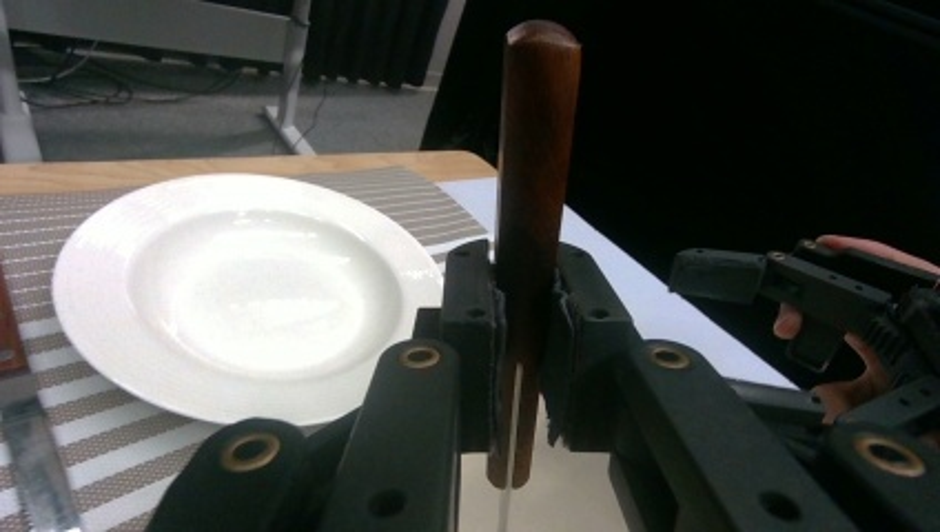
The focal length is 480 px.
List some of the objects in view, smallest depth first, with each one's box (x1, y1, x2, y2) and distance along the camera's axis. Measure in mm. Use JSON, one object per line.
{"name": "striped placemat", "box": [0, 166, 486, 532], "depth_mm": 214}
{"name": "white plate", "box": [53, 173, 443, 426], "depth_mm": 297}

